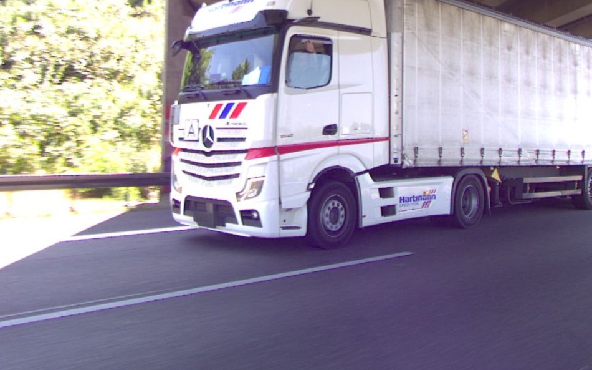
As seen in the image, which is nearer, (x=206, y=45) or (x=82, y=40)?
(x=206, y=45)

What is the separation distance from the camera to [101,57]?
2121 cm

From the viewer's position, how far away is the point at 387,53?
9669 millimetres

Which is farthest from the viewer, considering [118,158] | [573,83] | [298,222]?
[118,158]

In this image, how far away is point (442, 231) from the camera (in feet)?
35.0

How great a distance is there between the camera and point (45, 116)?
680 inches

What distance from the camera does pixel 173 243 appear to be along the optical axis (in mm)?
8859

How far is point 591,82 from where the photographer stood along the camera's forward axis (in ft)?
49.3

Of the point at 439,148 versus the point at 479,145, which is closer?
the point at 439,148

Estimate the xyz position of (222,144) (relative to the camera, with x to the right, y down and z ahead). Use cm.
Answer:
(-111, -59, 926)

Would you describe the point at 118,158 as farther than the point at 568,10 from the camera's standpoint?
No

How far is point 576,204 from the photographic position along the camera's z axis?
15860 mm

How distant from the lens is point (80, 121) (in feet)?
58.9

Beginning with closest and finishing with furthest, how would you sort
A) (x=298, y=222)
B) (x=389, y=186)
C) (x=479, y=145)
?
(x=298, y=222) < (x=389, y=186) < (x=479, y=145)

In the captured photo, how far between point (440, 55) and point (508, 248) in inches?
131

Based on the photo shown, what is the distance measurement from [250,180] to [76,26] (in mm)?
15711

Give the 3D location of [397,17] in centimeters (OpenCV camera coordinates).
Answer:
(161, -257, 982)

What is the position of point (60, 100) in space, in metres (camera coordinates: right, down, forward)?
(-6.99, -2.40, 17.85)

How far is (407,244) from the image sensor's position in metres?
9.27

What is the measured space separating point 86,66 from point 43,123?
4.44 metres

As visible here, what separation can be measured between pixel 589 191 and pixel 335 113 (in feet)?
30.5

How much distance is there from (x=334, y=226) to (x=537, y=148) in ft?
20.6

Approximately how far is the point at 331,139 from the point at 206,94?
6.92 ft
